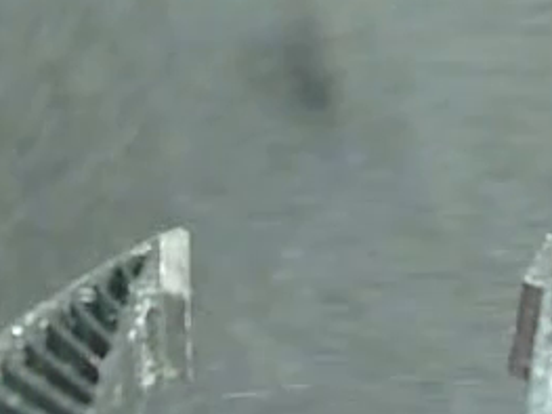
[request] What is the depth value of point (330,110), in millimetres? Answer in a sentence.
[reply] It's 163mm away.
[request] Please compute the straight-line distance between point (466,192) and point (320,207). Give it in millimetres. Tell me briefly.
[reply] 25mm
[request] What distance separates point (248,291) from point (330,110), in millimetres? Tell me briefly.
[reply] Estimated: 34mm.
[request] Tell me how far into the scene point (320,207) sits, measured from the camera. Give it in millimetres. Tell me briefly.
[reply] 161mm, roughly.
[request] Give me the depth of point (248,291). Give it in millimetres. Answer in a sentence.
[reply] I'd estimate 159mm.
[request] From the camera, how far is point (466,192), in millimetres? Answer in a sentence.
[reply] Its depth is about 163mm.
[request] How distant is point (416,396) from point (334,322), in millimetres? Tell me briefly.
[reply] About 18mm.
